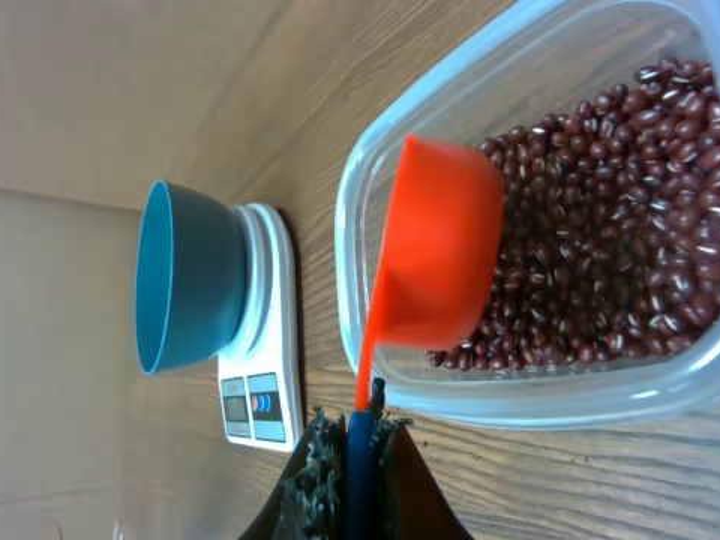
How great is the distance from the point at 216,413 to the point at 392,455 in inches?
21.33

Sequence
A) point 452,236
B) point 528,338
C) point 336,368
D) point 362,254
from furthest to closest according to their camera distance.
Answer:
point 336,368 > point 362,254 > point 528,338 > point 452,236

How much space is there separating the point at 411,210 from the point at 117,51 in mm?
589

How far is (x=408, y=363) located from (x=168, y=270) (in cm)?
37.1

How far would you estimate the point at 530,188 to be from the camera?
18.0 cm

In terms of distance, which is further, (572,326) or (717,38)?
(572,326)

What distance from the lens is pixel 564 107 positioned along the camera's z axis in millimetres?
167

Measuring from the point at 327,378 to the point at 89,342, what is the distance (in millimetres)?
945

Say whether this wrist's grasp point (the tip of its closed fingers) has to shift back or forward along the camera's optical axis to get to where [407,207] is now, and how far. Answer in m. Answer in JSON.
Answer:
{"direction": "forward", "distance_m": 0.037}

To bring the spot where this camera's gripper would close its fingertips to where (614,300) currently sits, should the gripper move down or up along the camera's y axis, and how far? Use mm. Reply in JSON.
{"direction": "up", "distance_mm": 24}

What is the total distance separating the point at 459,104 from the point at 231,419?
401mm

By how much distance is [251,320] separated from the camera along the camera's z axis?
40.5 centimetres

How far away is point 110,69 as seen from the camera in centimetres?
61.2

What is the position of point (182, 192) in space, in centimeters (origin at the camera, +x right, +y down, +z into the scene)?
(-14.2, -6.2, 39.2)

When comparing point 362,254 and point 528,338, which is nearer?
point 528,338

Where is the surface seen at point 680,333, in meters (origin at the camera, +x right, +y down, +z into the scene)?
(0.093, 0.018, 0.138)

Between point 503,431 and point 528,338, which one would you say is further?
point 503,431

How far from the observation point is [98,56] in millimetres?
586

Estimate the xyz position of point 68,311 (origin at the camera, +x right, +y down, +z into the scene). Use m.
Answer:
(-0.643, 0.091, 1.086)

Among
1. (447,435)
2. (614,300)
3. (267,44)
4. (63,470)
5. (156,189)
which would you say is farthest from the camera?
(63,470)

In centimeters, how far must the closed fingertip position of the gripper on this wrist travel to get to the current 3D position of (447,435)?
17.5

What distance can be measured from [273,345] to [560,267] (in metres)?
0.272

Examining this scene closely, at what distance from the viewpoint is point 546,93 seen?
16.3 centimetres

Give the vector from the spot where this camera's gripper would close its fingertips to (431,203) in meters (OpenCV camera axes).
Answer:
(0.017, -0.053, 0.038)

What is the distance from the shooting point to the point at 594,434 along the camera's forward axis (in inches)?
7.43

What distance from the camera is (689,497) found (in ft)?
0.523

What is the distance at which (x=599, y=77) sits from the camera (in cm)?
15.4
